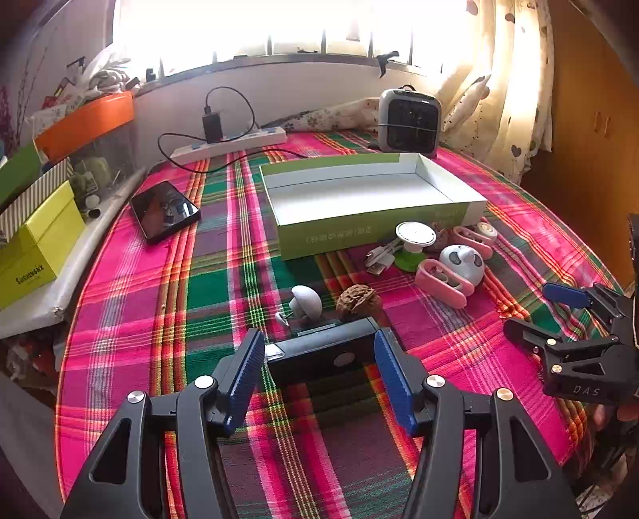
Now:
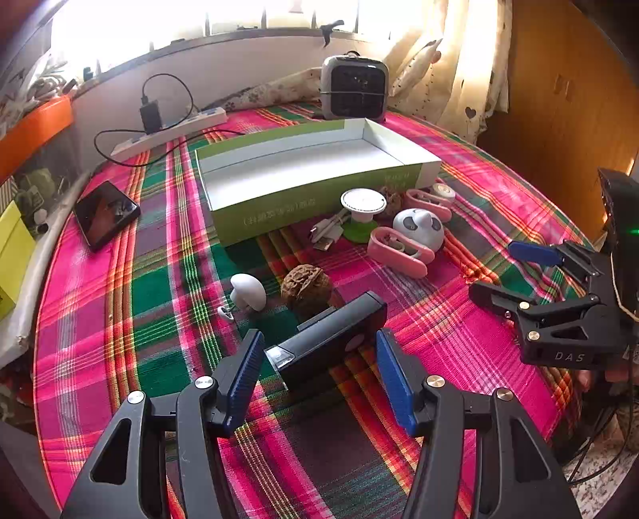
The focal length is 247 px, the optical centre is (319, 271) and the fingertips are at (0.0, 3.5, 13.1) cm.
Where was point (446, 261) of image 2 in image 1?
[484, 296]
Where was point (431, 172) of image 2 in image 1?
[477, 211]
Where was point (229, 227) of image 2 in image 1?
[292, 243]
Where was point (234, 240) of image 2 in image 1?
[294, 255]
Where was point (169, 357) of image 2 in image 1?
[220, 351]
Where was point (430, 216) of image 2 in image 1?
[473, 253]
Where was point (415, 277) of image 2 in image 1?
[455, 307]
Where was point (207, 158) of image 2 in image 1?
[269, 176]
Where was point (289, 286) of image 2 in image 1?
[345, 301]
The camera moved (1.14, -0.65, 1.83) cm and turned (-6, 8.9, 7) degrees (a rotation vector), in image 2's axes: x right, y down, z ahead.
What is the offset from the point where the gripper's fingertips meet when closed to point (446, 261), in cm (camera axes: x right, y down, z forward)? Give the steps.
In image 1: (484, 296)
Lens distortion: too large to triangulate
Estimated depth ≈ 19.4 cm
Right of the camera ≈ 11.1 cm
Down from the camera ≈ -0.9 cm
From the fingertips = (right, down, depth) − fingertips = (11.1, -0.9, 19.4) − (0.0, 3.5, 13.1) = (11.1, -4.4, 6.3) cm
Between the fingers? no
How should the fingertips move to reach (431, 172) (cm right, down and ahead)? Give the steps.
In image 1: (477, 211)
Lens distortion: too large to triangulate
Estimated depth ≈ 24.9 cm
Right of the camera ≈ 13.0 cm
Down from the camera ≈ -11.5 cm
From the fingertips = (right, down, depth) − fingertips = (13.0, -11.5, 24.9) − (0.0, 3.5, 13.1) = (13.0, -15.0, 11.8) cm
Between the fingers? no
